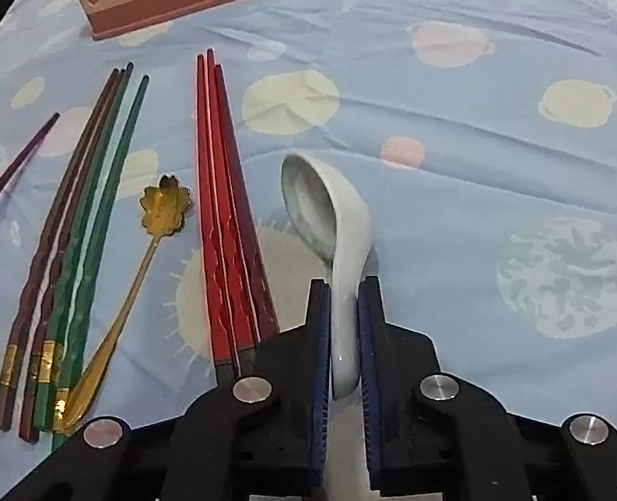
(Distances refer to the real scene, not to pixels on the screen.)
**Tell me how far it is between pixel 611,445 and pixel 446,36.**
0.244 metres.

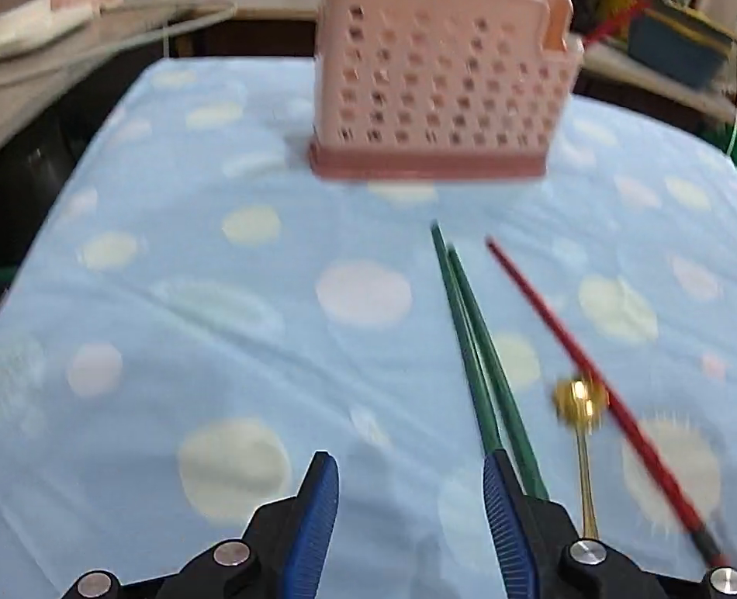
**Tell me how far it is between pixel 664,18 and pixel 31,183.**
1.001 metres.

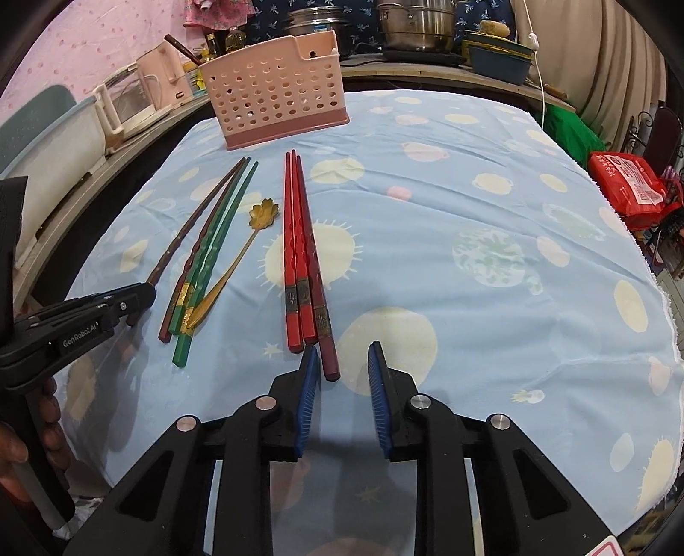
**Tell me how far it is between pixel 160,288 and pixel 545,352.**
0.267 metres.

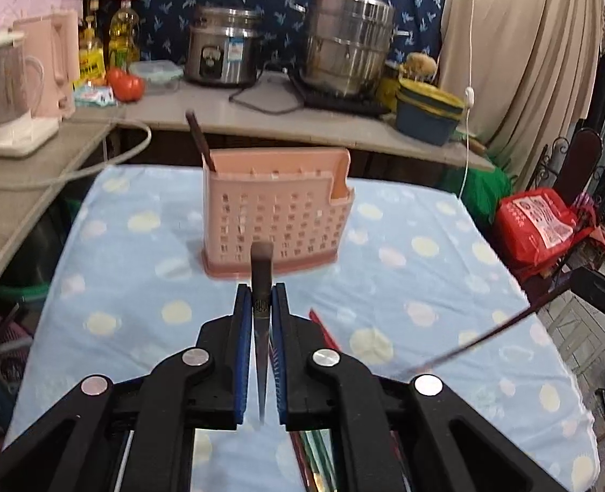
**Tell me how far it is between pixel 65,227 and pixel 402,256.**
0.715 metres.

